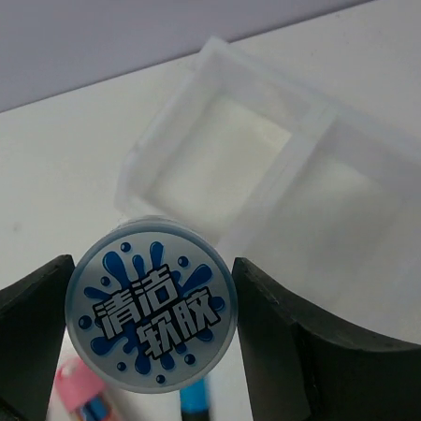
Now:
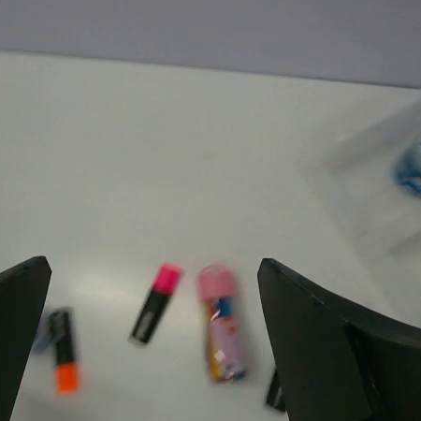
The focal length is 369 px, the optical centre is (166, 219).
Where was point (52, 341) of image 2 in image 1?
out of view
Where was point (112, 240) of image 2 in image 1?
out of view
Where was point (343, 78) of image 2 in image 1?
[150, 68]
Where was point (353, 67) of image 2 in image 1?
[151, 56]
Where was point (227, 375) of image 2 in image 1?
out of view
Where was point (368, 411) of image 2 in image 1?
on the gripper
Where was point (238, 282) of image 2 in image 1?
hidden
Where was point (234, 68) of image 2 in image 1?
[31, 102]
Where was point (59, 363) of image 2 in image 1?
out of view
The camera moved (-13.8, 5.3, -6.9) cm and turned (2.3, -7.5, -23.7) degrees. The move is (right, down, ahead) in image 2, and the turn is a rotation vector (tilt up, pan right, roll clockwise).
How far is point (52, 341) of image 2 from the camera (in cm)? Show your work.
In image 1: out of view, so can't triangulate
Depth ~ 48.2 cm
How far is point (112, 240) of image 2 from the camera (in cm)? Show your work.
In image 1: out of view, so can't triangulate
Depth ~ 50.4 cm
